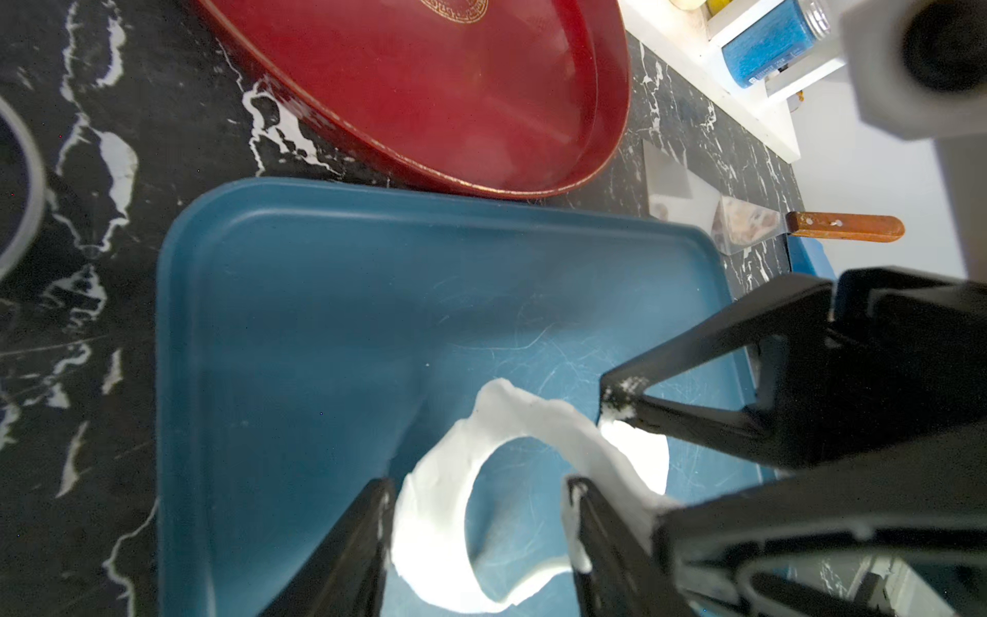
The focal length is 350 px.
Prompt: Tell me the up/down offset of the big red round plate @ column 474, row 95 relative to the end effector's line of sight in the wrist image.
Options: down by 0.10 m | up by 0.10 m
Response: up by 0.10 m

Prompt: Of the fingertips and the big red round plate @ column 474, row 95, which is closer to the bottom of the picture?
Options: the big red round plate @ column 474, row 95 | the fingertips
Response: the fingertips

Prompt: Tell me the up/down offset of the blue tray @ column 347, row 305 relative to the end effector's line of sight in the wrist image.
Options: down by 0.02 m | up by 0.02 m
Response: up by 0.02 m

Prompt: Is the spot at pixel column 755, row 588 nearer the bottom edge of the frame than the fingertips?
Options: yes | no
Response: yes

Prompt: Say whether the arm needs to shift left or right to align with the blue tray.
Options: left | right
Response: left

